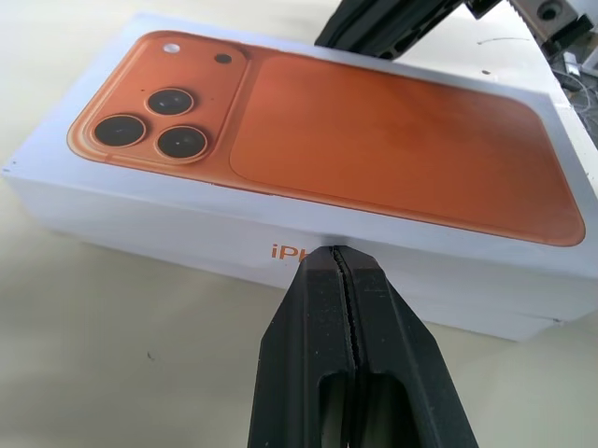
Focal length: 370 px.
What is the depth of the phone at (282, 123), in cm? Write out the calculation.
Actual span ≈ 15.6 cm
Edges: (99, 89), (565, 177)
Apparent span = √((565 - 99)² + (177 - 89)²) = 474 px
Depth = focal length · actual span / apparent span = 370 · 15.6 / 474 = 12.2 cm
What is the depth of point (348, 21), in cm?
14.8
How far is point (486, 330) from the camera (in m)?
0.131
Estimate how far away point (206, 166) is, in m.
0.105
